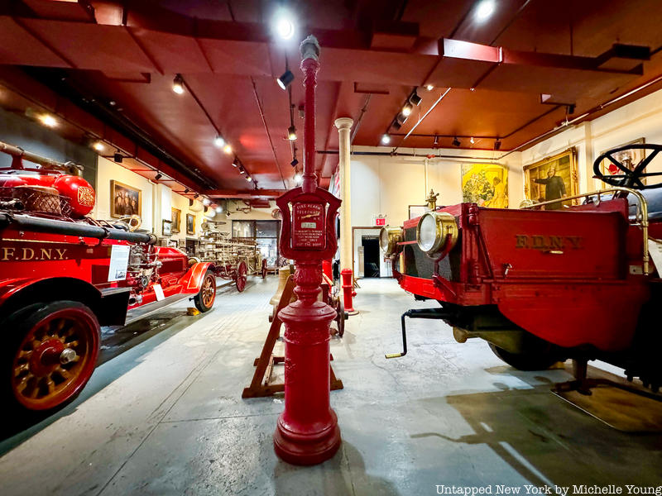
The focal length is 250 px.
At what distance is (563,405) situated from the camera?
6.50 feet

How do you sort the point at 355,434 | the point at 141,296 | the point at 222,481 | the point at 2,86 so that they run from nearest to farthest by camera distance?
the point at 222,481
the point at 355,434
the point at 141,296
the point at 2,86

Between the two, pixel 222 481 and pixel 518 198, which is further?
pixel 518 198

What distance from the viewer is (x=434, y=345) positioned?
10.7ft

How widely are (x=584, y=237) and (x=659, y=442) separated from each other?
1.33 meters

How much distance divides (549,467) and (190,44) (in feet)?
17.6

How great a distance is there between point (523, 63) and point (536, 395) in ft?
15.4

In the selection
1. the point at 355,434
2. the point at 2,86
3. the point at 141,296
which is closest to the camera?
the point at 355,434

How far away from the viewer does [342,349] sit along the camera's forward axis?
10.5 ft

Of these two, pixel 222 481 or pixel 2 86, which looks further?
pixel 2 86

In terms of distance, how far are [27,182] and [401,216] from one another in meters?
9.30

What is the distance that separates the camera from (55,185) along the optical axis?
95.3 inches

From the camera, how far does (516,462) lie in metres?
1.44

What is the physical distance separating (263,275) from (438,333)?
9.36 metres

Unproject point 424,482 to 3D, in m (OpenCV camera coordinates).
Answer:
(0.48, 1.22, 1.31)

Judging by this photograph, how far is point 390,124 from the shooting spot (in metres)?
7.62

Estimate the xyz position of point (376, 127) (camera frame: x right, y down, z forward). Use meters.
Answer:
(1.42, -3.78, 7.93)

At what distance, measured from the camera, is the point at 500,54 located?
391 cm

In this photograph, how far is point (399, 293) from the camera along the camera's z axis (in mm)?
7320

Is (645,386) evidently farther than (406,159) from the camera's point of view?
No

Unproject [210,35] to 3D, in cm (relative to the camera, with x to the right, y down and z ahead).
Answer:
(-156, -276, 328)

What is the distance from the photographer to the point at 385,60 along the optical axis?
12.4ft

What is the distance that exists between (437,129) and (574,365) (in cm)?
786
